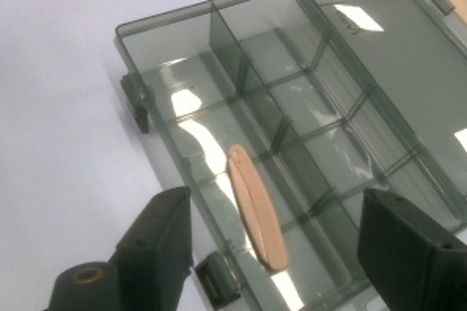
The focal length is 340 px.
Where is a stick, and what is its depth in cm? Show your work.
Pixel: (255, 206)
Edge pixels: (232, 145), (280, 271)
Apparent size = √((280 − 232)² + (271 − 145)²) = 135 px
True size ≈ 8.2 cm
Depth = focal length × true size / apparent size = 340 × 8.2 / 135 = 20.7 cm
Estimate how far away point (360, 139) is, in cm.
23.9
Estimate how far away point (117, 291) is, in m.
0.06
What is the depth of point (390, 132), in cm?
21.8
